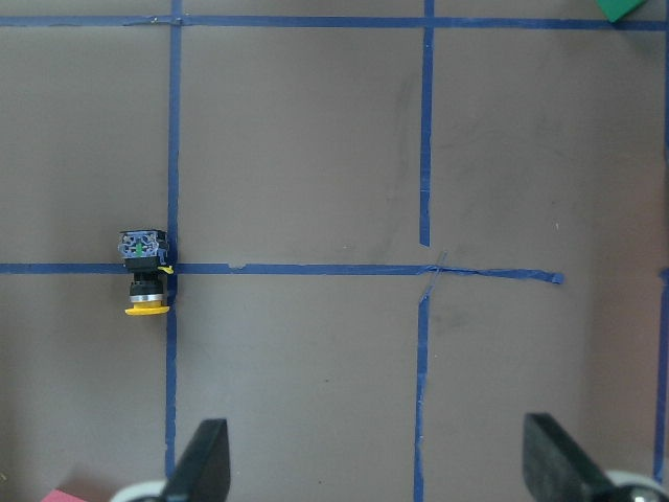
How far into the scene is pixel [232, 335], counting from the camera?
46.7 cm.
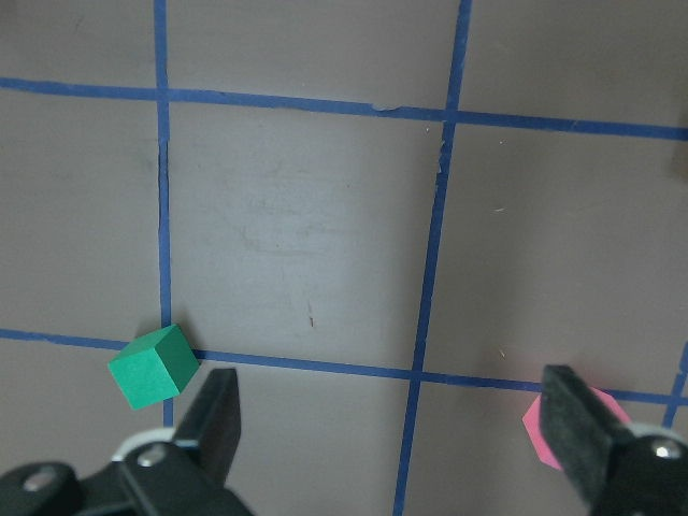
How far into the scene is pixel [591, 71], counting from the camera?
39.3 cm.
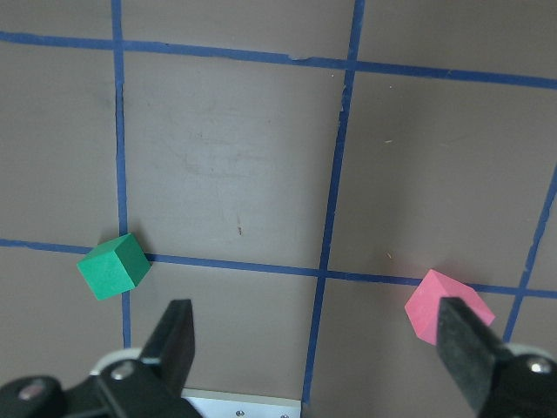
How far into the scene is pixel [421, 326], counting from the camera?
44.3 cm.
